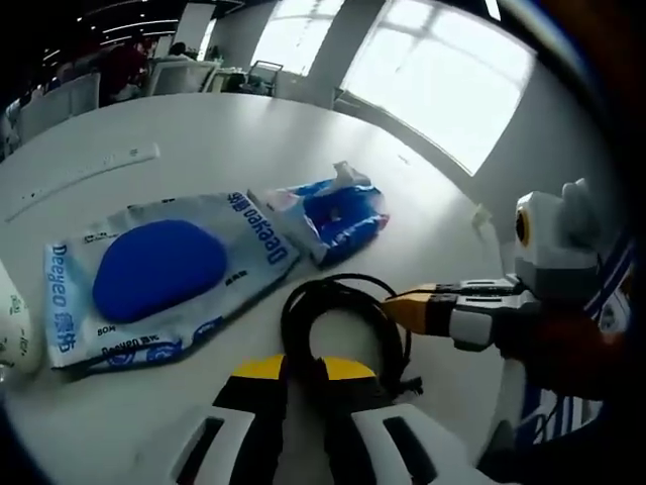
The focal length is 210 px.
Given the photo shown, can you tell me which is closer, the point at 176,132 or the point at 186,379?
the point at 186,379

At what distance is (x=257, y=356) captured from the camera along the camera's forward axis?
137 millimetres

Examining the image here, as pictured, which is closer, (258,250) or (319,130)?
(258,250)

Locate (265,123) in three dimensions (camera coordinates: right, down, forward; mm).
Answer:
(-111, -305, 419)

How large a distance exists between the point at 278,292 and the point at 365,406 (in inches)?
4.97

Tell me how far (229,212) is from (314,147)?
0.933ft

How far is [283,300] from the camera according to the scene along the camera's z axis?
0.17 meters

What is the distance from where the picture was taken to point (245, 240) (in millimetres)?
179

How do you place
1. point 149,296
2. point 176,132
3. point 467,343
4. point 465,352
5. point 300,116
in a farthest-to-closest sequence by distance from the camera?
point 300,116, point 176,132, point 465,352, point 149,296, point 467,343

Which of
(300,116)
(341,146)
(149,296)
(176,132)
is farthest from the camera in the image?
(300,116)

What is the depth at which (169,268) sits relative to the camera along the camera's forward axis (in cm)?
13.6

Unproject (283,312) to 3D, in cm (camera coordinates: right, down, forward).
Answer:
(-2.4, 4.4, 16.0)

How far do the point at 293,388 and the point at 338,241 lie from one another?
0.14 m

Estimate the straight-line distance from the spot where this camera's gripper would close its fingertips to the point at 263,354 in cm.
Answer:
4.1

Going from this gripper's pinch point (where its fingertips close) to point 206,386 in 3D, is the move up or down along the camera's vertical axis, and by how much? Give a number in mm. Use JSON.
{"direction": "down", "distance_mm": 36}

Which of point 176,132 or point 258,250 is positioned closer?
point 258,250

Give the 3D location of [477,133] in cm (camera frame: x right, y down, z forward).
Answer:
(144.6, -107.5, 123.2)

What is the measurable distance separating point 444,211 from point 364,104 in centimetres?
223.3

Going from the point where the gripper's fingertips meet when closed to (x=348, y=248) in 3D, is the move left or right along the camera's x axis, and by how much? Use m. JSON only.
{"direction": "right", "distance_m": 0.039}

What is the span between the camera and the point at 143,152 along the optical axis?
23.6cm

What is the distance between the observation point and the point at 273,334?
0.15m

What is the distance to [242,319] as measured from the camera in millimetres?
150

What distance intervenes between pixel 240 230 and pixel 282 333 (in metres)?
0.10

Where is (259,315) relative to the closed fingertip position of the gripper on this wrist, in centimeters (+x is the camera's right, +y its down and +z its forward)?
(-3.9, -0.4, 3.3)

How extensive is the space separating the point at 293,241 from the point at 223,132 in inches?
11.87

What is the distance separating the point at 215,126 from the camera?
345 mm

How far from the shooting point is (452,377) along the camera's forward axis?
0.17 meters
